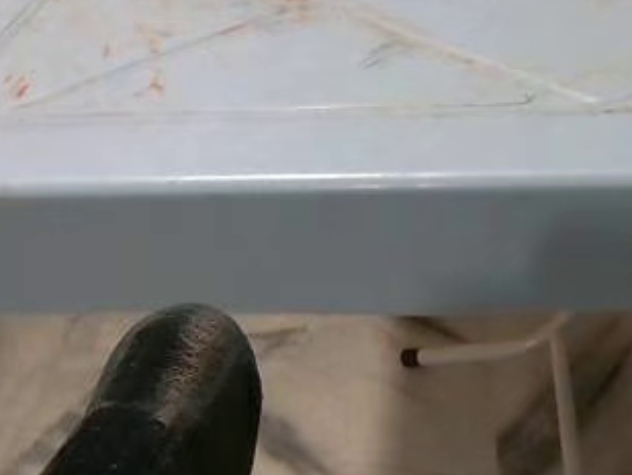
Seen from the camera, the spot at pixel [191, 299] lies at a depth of 21.7 cm.
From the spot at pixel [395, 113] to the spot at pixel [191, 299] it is 7.1 cm.
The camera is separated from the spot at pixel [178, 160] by 20.9 cm.
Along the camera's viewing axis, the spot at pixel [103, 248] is 21.4 cm out.
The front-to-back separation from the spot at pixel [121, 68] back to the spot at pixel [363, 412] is 75.4 cm.
